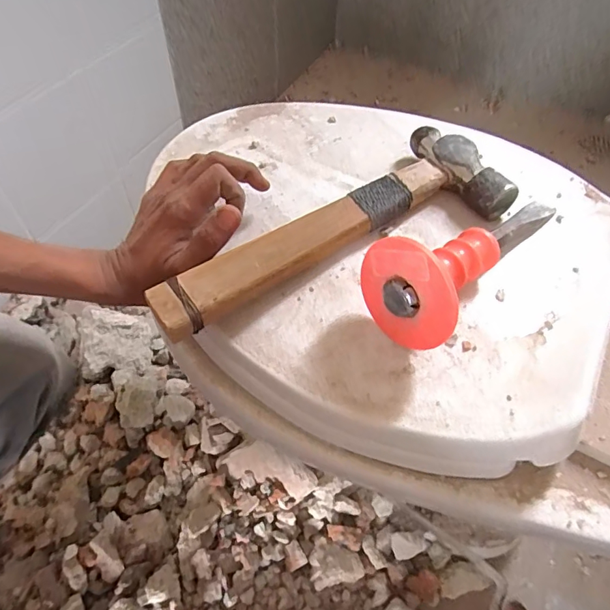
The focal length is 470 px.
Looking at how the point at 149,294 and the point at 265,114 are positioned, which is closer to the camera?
the point at 149,294

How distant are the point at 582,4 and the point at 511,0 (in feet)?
0.574

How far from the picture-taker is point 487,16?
131.5cm

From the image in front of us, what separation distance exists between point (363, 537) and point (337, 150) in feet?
1.554

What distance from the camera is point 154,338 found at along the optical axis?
2.558ft

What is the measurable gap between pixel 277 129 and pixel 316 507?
457 millimetres

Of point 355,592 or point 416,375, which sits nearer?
point 416,375

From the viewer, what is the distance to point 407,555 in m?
0.589

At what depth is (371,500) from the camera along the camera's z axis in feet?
2.063

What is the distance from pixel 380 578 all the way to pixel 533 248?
45.5 centimetres

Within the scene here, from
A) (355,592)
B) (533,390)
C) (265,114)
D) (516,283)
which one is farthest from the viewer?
(355,592)

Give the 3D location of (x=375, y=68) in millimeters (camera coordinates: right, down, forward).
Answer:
(201, -681, 1343)

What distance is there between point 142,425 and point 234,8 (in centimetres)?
88.0

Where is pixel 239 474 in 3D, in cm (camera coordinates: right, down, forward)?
(-8.6, 22.3, 61.4)

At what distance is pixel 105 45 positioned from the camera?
2.331ft

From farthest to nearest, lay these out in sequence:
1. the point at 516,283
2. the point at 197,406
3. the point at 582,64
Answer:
the point at 582,64 → the point at 197,406 → the point at 516,283

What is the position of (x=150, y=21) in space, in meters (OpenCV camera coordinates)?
(-0.256, -0.470, 0.776)

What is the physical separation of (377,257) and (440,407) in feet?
0.350

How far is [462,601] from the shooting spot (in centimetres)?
59.3

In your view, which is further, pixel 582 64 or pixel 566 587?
pixel 582 64

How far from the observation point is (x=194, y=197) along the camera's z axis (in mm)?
339

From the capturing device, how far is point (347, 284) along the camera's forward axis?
1.177ft

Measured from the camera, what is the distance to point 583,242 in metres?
0.382
